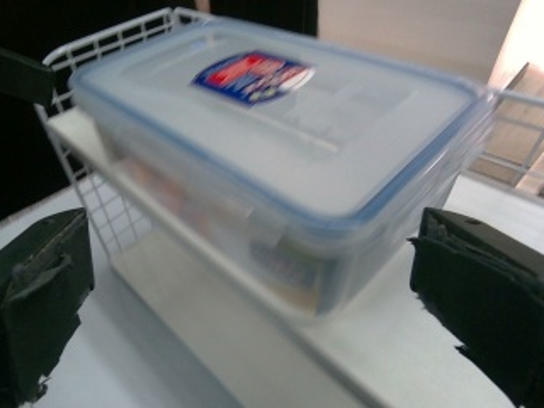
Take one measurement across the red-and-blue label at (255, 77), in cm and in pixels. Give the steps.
Real span ≈ 5.8 cm
Edges: (208, 88), (309, 65)
Span in the image = sqrt((309 - 208)^2 + (88 - 65)^2) = 104 px
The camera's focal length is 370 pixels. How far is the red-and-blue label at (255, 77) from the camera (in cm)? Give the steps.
Distance = focal length * real span / span in the image = 370 * 5.8 / 104 = 20.6 cm
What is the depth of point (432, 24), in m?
1.433
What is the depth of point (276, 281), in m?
0.157
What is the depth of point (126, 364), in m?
0.363
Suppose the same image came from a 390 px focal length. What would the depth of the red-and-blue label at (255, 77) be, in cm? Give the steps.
Distance = focal length * real span / span in the image = 390 * 5.8 / 104 = 21.8 cm
